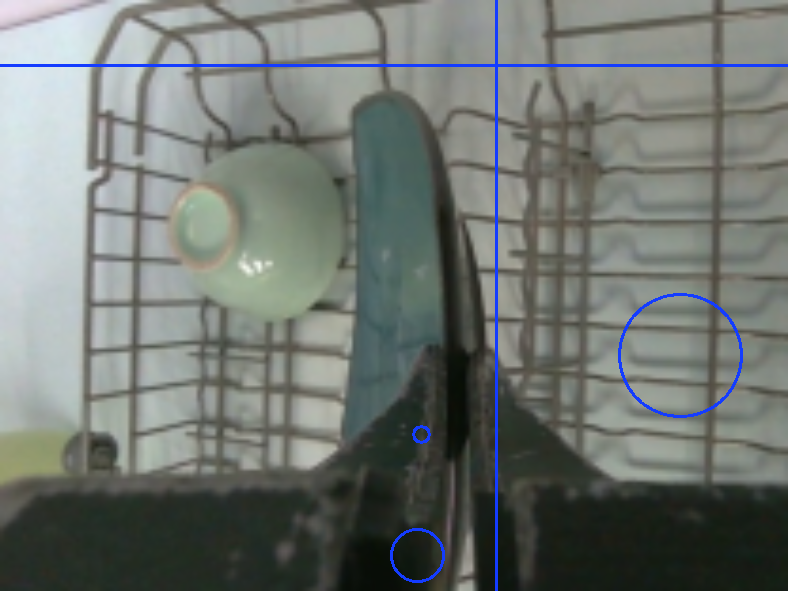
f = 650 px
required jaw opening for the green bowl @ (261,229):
0.11 meters
